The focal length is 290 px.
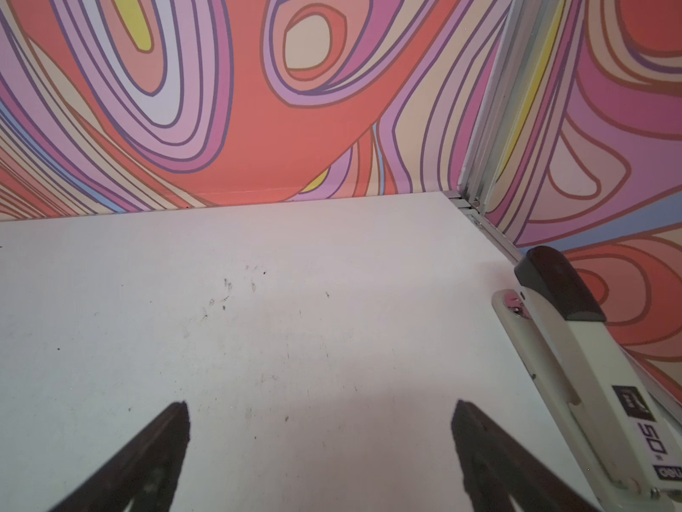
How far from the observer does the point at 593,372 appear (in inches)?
7.08

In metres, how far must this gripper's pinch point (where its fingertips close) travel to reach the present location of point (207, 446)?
0.127

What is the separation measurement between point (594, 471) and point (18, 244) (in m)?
0.570

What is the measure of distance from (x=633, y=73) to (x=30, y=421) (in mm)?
542

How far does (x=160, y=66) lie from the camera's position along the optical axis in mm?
336

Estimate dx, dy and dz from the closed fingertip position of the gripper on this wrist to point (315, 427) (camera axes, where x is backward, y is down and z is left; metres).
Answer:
(-0.093, 0.054, 0.010)

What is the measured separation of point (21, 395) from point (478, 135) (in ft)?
1.872

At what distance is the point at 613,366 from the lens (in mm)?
186

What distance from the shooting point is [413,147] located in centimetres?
44.8

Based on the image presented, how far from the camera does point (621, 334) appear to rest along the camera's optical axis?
298 mm

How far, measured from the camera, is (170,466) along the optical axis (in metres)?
0.081

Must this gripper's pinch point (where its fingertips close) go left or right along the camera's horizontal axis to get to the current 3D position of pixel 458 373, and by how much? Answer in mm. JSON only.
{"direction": "right", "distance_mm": 95}

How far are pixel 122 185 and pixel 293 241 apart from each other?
28.3 centimetres

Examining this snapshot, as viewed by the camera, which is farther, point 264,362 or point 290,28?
point 290,28

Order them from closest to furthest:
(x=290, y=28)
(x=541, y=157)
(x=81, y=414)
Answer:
(x=81, y=414)
(x=290, y=28)
(x=541, y=157)

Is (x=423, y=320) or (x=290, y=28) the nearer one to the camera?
(x=423, y=320)

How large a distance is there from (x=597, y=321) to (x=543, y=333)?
34mm

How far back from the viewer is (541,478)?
0.220 ft

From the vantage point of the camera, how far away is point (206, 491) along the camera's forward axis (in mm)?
158

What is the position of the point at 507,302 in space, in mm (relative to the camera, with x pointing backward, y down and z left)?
(-273, 39, -150)

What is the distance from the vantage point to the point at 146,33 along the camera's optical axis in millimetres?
318

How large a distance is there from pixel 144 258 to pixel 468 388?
0.342 metres

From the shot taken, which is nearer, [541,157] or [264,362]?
[264,362]

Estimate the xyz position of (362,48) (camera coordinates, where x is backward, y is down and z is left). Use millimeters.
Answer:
(-365, -245, -25)

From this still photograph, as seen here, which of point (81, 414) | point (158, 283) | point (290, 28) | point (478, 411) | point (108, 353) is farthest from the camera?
point (290, 28)

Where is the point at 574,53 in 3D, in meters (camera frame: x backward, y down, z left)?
(-0.326, -0.202, -0.248)

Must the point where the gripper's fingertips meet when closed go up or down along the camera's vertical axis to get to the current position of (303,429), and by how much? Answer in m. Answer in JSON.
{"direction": "down", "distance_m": 0.055}
